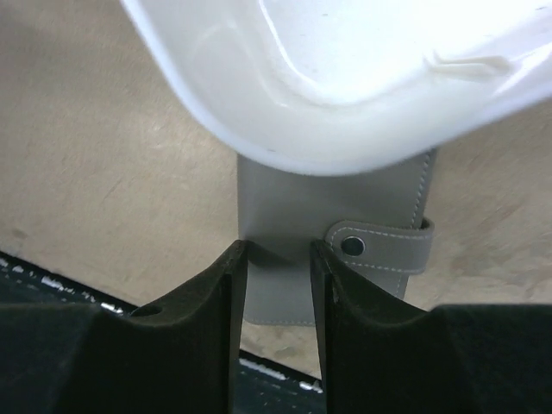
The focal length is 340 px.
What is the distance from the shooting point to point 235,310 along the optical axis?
0.354ft

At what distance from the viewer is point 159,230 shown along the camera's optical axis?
0.573 ft

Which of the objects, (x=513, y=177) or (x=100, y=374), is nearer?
(x=100, y=374)

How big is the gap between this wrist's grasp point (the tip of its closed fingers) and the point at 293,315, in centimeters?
4.4

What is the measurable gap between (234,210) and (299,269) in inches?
1.65

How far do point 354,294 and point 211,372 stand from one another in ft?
0.130

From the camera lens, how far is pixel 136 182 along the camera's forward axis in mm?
165

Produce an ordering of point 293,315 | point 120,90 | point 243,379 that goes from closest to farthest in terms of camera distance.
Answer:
point 120,90 < point 293,315 < point 243,379

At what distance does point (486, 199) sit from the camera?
0.141 meters

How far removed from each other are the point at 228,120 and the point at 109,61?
59 mm

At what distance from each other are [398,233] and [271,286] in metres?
0.065

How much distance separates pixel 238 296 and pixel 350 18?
104 mm

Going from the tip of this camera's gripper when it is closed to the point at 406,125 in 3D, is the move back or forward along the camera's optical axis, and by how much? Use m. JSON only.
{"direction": "back", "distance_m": 0.021}

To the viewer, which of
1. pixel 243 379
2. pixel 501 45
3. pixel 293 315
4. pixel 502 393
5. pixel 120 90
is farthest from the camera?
pixel 243 379

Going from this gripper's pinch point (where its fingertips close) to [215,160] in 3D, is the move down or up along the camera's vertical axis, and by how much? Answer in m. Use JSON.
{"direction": "up", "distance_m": 0.039}

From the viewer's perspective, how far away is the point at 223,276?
0.102m

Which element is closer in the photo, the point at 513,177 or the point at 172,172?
the point at 513,177

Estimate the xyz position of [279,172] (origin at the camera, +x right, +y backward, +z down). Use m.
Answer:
(-0.001, -0.143, -0.017)

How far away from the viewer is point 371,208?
0.462 feet

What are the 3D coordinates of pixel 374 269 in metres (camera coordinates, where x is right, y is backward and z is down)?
(0.041, -0.148, 0.025)

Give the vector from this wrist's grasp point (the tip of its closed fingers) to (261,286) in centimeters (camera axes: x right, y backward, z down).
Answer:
(-0.9, -1.6, 2.1)

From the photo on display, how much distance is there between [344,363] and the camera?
66 mm

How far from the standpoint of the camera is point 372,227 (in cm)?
14.2

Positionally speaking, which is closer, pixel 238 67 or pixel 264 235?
pixel 238 67

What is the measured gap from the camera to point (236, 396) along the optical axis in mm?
212

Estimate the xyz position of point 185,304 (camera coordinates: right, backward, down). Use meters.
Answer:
(-0.023, -0.081, 0.022)

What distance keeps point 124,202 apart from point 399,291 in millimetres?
141
